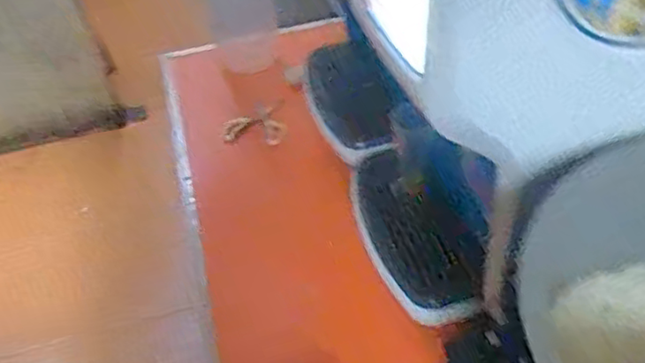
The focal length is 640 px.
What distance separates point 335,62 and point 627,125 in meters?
0.568

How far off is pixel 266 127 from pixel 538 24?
26.78 inches

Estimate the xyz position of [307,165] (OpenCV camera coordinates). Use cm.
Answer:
(-2.5, -2.8, 108.5)

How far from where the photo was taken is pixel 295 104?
1065 mm

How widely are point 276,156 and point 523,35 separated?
678 millimetres

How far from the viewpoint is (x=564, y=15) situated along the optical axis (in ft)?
1.449

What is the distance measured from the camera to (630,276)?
60.7 centimetres

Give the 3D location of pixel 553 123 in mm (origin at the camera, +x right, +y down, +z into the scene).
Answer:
(190, -48, 529)

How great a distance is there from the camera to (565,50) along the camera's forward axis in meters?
0.468

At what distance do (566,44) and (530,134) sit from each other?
0.307 feet

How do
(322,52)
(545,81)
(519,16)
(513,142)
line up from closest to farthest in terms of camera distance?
(519,16) < (545,81) < (513,142) < (322,52)

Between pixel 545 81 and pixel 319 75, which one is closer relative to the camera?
pixel 545 81

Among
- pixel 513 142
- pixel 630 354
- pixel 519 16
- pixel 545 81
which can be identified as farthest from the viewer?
pixel 630 354

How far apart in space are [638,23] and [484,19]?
12.3 centimetres

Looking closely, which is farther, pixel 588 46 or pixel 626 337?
pixel 626 337

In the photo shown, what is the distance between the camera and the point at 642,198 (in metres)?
0.574

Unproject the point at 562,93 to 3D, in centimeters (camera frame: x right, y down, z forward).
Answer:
(18.9, -6.9, 50.5)

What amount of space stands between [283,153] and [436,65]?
63.5cm

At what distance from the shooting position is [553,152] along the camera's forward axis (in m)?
0.552

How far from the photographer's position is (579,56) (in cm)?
47.6

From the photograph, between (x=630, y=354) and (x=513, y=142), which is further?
(x=630, y=354)

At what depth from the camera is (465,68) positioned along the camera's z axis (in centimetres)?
47.4

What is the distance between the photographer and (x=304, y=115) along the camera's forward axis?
1074 millimetres
